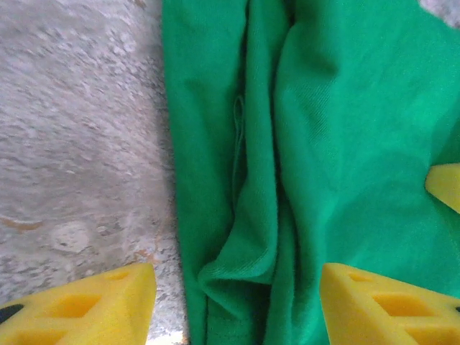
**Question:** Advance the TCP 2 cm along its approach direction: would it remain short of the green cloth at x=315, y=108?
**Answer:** yes

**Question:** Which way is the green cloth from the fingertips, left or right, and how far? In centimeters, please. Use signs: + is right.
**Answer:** 2.8

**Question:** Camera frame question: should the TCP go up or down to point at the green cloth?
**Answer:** up

